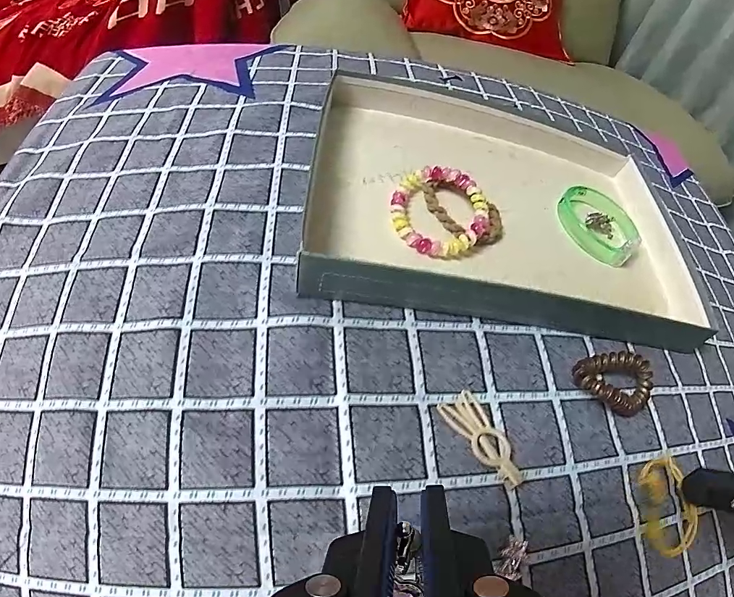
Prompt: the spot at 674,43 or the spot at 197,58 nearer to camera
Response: Depth-wise, of the spot at 674,43 and the spot at 197,58, the nearer is the spot at 197,58.

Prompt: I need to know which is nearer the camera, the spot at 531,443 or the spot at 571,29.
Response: In the comparison between the spot at 531,443 and the spot at 571,29, the closer to the camera is the spot at 531,443.

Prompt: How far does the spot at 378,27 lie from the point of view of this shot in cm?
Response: The spot at 378,27 is at a depth of 68.8 centimetres.

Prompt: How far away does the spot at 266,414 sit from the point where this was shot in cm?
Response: The spot at 266,414 appears at a camera distance of 19.7 centimetres.

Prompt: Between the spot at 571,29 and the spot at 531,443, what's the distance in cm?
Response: Measured in 3D, the distance from the spot at 571,29 to the spot at 531,443 is 119.9 centimetres.

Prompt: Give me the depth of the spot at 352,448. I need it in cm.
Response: The range from the camera to the spot at 352,448 is 19.4 centimetres.

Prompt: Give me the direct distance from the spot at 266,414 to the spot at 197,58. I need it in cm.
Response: The 3D distance between the spot at 266,414 and the spot at 197,58 comes to 39.0 centimetres.

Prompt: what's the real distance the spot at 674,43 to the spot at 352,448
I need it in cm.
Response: The actual distance between the spot at 674,43 and the spot at 352,448 is close to 137.9 centimetres.

